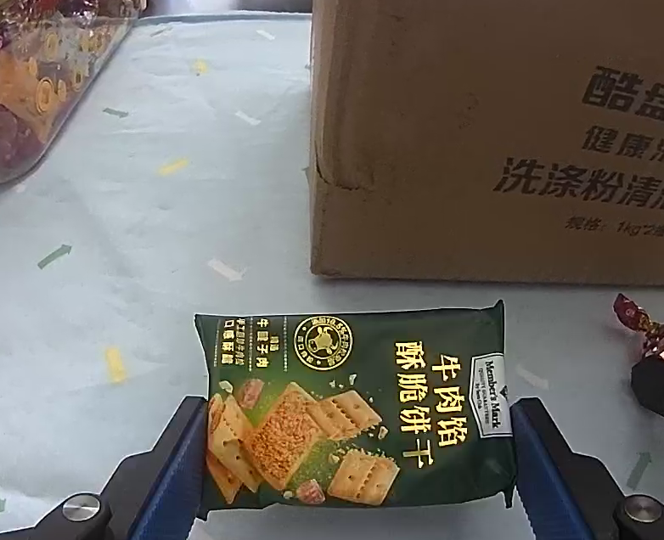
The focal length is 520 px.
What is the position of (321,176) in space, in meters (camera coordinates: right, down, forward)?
(-0.003, -0.027, 0.147)

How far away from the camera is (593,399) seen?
0.522 feet

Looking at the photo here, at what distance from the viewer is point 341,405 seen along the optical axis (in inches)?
4.49

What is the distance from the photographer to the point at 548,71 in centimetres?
11.6

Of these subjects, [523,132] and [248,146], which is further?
[248,146]

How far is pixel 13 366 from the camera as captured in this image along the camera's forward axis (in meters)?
0.151

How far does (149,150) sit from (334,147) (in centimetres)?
12.4

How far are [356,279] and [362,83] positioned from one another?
0.263 ft

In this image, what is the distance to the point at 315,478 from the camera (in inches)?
4.19

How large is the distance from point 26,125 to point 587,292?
0.828ft

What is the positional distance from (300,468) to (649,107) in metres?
0.131

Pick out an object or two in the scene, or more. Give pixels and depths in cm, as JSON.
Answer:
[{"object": "green cracker packet", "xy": [355, 404], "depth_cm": 11.4}]

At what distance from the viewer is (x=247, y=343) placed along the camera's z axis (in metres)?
0.121

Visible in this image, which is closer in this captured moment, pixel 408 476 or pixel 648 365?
pixel 408 476

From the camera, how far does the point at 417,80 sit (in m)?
0.120

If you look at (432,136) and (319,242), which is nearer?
(432,136)

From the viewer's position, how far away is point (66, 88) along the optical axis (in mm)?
229

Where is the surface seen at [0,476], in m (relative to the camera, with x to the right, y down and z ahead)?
(-0.102, 0.062, 0.127)
